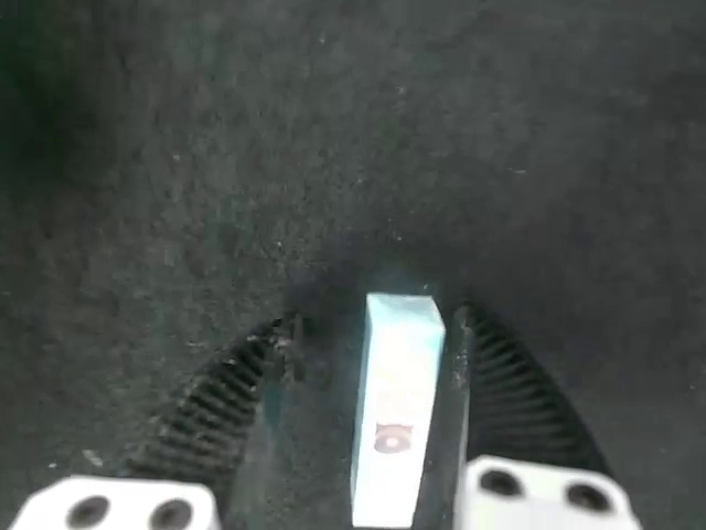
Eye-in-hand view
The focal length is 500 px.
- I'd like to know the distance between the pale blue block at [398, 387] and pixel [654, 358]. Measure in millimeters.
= 71
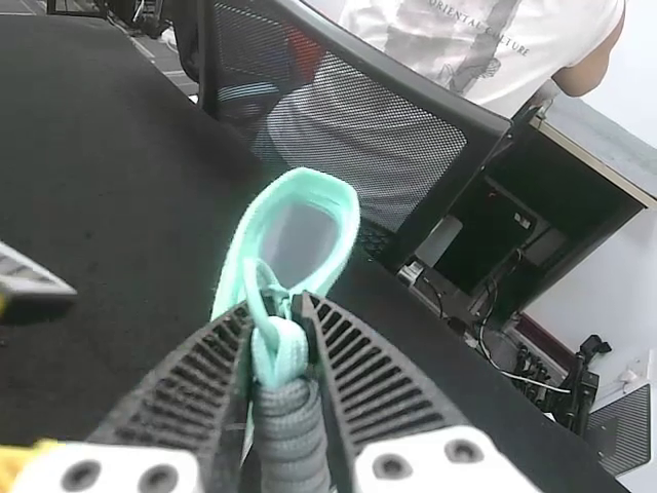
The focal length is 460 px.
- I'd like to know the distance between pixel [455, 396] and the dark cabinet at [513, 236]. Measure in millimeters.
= 1357
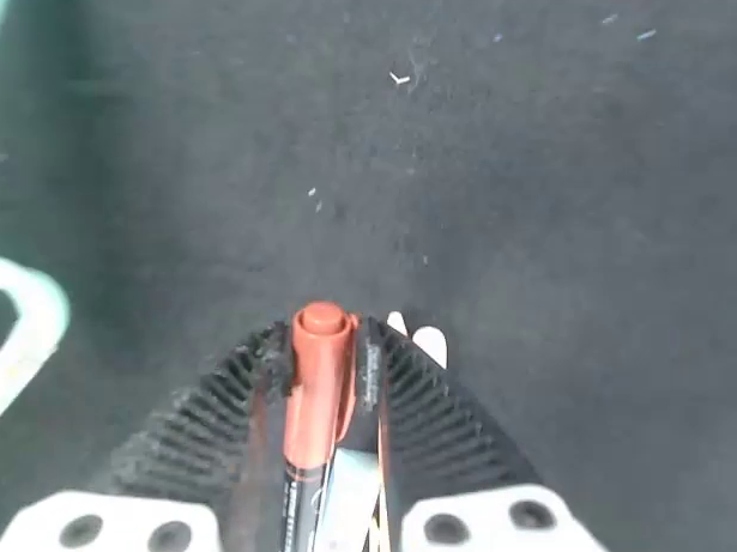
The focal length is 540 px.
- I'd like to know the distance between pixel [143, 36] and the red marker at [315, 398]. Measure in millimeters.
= 115
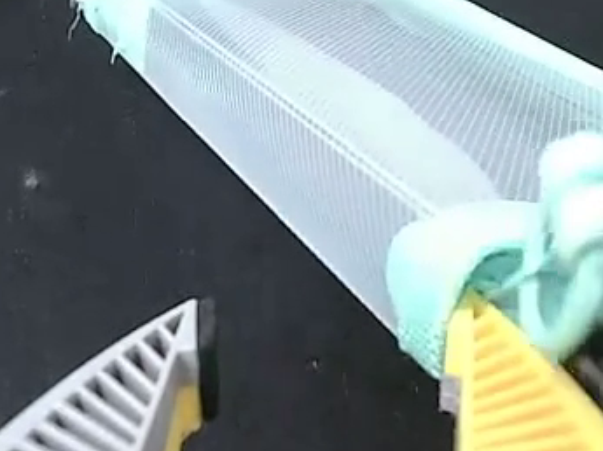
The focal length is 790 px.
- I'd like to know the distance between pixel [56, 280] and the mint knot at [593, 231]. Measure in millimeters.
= 201
